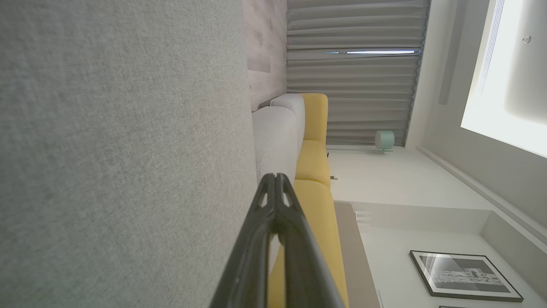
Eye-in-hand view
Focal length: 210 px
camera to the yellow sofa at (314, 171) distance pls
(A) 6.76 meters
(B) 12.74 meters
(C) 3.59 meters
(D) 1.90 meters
D
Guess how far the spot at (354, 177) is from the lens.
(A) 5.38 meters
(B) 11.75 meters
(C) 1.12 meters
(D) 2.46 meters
D
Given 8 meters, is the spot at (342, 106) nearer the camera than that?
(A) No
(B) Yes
B
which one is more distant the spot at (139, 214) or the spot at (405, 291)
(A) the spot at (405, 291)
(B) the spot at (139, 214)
A
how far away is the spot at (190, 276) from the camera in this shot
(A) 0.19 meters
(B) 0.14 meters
A
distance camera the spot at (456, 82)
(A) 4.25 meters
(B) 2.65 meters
B
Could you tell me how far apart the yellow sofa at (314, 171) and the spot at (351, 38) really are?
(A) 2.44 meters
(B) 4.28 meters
A
